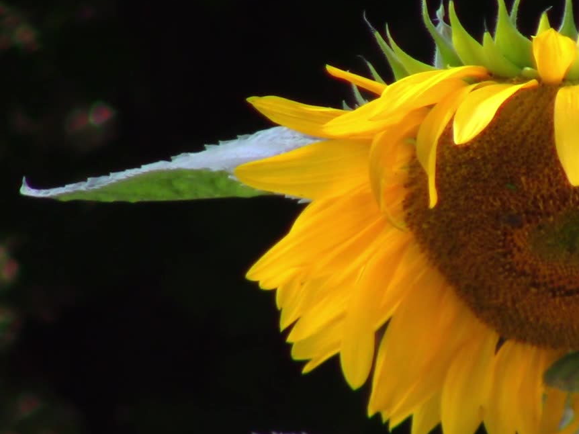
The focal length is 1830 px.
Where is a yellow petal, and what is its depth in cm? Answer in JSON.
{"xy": [399, 102], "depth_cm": 78.0}
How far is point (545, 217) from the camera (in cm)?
85.2
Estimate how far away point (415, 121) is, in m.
0.826
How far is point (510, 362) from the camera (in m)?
0.922
